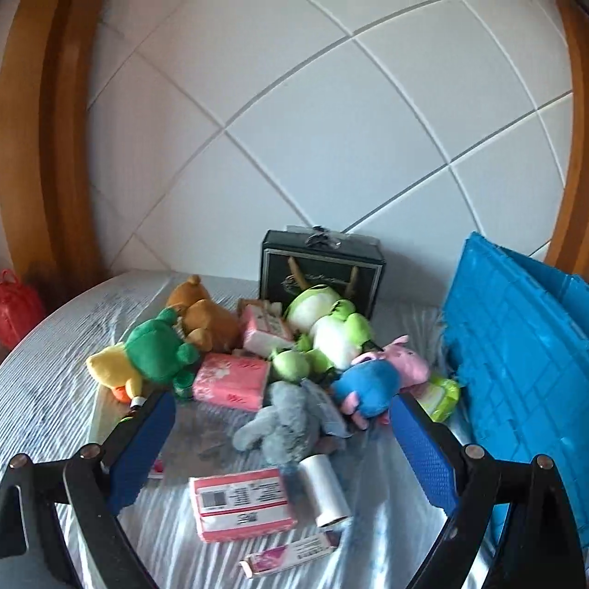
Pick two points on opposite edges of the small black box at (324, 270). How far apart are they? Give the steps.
Real span ≈ 27.4 cm
Edges: (261, 265), (382, 276)
Apparent span = sqrt((382 - 261)^2 + (276 - 265)^2) = 121 px
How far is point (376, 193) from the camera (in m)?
0.657
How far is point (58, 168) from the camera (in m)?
0.564
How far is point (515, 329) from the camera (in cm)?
30.3
